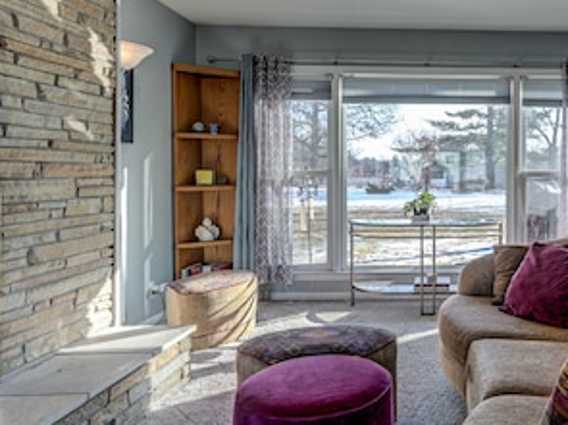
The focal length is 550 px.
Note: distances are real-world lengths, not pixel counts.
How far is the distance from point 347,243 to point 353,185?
0.51m

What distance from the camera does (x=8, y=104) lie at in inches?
93.1

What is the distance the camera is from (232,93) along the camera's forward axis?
4.61m

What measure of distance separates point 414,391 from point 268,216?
2.25 metres

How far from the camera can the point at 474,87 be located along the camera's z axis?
15.3 ft

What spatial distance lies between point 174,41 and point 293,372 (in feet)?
10.5

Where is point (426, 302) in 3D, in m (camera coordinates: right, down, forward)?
(1.20, 0.75, 4.51)

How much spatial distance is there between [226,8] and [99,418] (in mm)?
3052

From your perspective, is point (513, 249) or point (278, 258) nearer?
point (513, 249)

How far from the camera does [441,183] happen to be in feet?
15.7

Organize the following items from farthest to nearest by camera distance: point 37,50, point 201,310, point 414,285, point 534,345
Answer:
1. point 414,285
2. point 201,310
3. point 37,50
4. point 534,345

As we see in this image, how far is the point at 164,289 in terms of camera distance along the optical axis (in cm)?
396

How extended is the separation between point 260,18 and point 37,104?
2415 millimetres

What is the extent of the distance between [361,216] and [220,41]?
1937 millimetres

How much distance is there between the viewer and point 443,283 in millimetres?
4462

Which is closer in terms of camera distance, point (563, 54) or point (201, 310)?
point (201, 310)

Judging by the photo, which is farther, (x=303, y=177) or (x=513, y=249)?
(x=303, y=177)

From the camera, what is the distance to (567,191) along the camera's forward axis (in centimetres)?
449

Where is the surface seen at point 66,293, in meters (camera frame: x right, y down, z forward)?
(-0.97, 0.36, 2.73)

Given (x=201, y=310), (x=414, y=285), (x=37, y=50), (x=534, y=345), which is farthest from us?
(x=414, y=285)

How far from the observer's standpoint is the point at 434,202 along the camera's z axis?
14.7 ft

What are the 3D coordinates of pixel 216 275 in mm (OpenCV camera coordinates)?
(-418, 413, 3792)

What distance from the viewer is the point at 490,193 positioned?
474 cm
